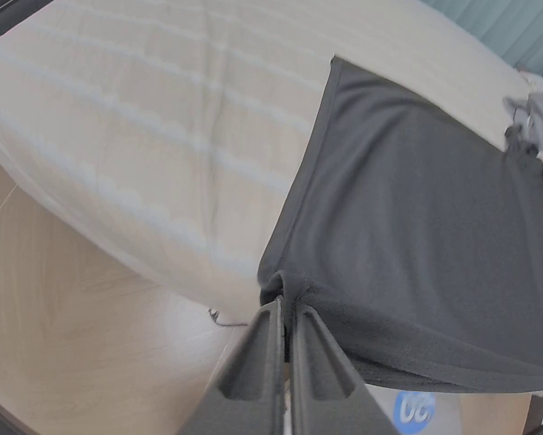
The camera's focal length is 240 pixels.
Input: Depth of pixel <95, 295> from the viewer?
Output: Looks like 51 centimetres.
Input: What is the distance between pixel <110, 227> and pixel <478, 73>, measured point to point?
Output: Best guess: 93 centimetres.
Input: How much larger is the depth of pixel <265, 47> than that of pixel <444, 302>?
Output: Roughly 10 centimetres farther from the camera.
